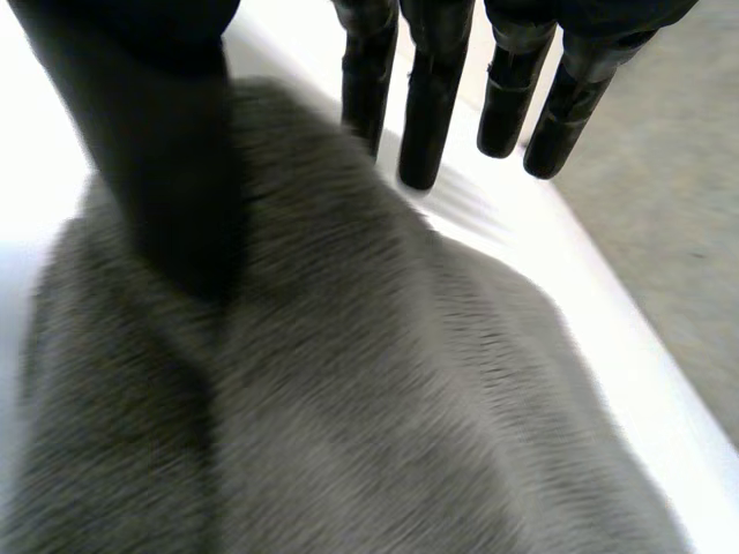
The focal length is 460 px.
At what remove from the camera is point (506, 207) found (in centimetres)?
57.9

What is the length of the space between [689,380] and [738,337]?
0.248 ft

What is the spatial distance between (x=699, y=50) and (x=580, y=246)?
0.35m

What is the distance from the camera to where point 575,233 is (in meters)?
0.68

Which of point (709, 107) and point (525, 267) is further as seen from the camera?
point (709, 107)

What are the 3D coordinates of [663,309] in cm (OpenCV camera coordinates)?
(41.0, 5.1, 62.1)

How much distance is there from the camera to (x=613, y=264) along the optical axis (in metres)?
0.69

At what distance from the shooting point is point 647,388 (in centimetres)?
49.9

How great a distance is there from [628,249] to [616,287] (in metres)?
0.08

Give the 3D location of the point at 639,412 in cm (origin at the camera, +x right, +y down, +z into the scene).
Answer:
(27.9, 14.2, 46.0)

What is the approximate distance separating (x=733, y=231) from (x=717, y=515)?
1.166ft

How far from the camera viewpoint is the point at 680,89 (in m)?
0.68

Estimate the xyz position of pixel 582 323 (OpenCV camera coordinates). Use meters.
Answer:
(0.246, 0.057, 0.513)

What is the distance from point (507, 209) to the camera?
57.6 centimetres

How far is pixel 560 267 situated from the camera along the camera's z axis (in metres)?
0.57

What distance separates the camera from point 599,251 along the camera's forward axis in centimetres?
71.1

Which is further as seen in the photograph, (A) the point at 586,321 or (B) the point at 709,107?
(B) the point at 709,107

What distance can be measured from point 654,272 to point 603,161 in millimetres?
215

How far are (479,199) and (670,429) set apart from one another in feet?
1.05

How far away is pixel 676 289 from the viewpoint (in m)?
0.62
